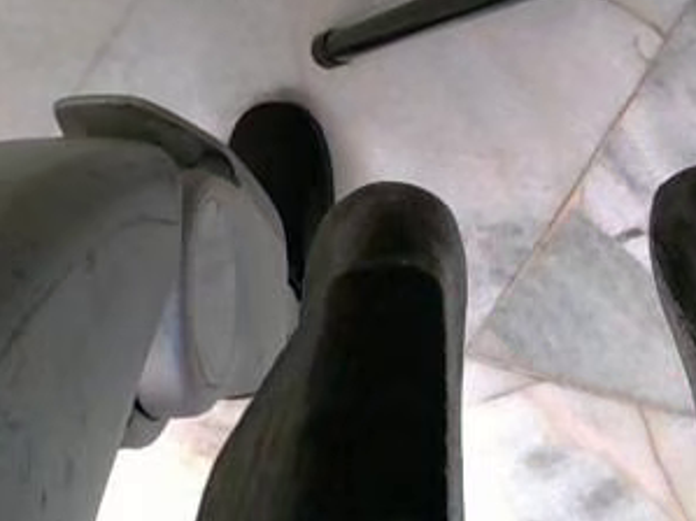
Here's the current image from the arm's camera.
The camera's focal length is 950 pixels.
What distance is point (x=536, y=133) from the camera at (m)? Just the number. 0.623
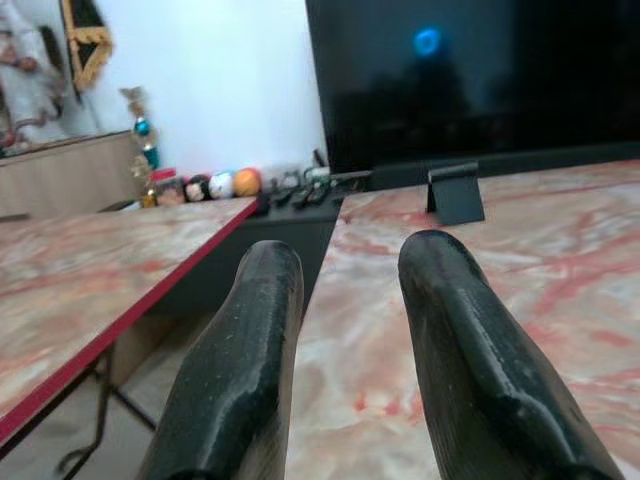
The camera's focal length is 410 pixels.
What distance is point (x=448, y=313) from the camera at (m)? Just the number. 0.071
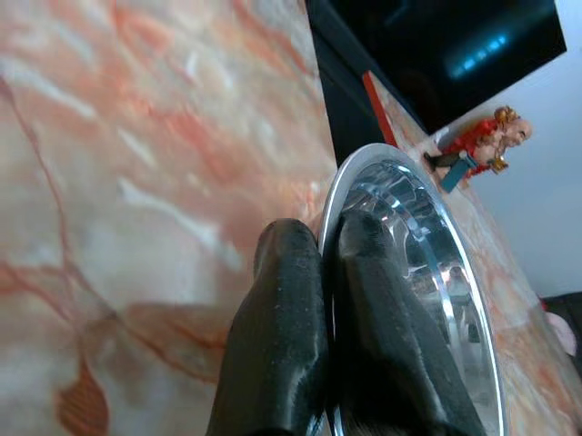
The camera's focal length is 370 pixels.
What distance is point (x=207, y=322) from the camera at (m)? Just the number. 0.159
